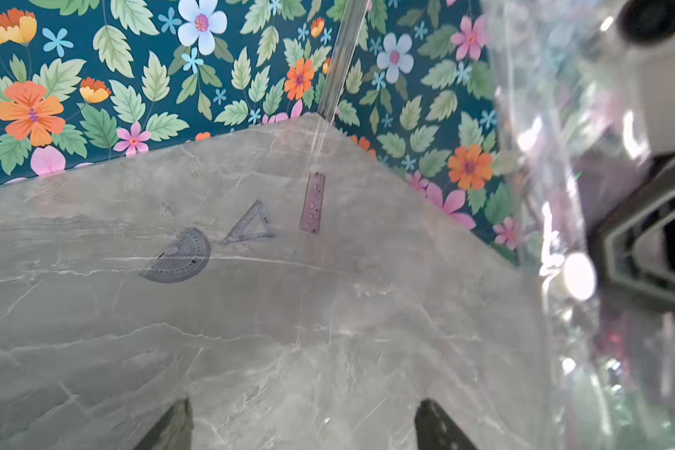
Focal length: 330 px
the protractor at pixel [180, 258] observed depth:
43.7 cm
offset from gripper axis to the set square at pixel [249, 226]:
9.2 cm to the left, 14.0 cm down
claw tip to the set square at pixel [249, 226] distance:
42.3 cm
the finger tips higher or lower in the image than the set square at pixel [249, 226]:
Lower
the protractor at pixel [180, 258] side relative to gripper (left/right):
Left
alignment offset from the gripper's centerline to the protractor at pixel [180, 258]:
17.0 cm to the left, 14.3 cm down
